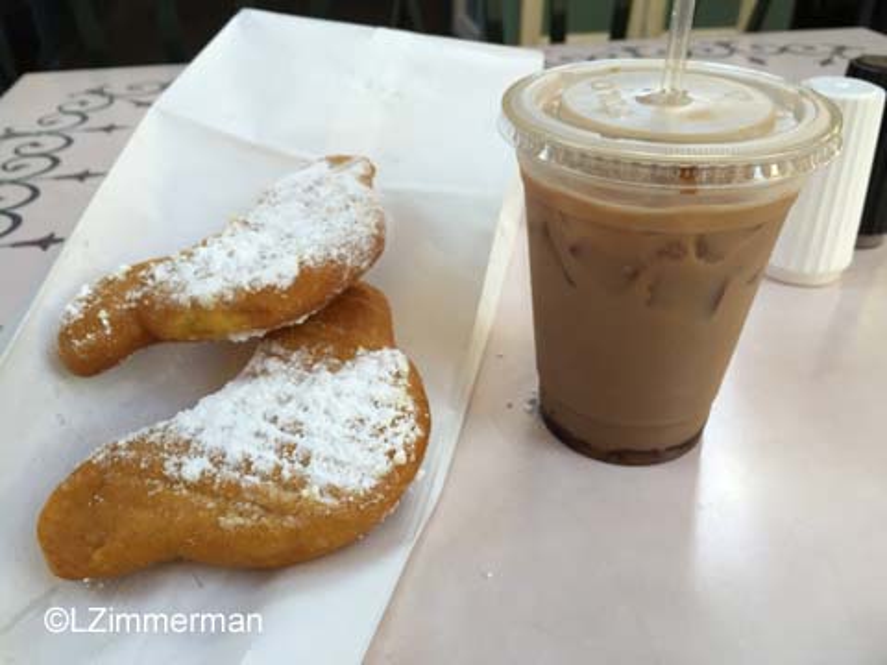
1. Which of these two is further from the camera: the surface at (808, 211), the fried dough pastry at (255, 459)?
surface at (808, 211)
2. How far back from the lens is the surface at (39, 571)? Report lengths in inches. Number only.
13.1
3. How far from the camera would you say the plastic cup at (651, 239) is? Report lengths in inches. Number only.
12.9
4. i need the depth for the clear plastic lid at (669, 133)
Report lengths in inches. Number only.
12.8
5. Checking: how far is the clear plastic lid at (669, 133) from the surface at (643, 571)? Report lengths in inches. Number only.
5.0
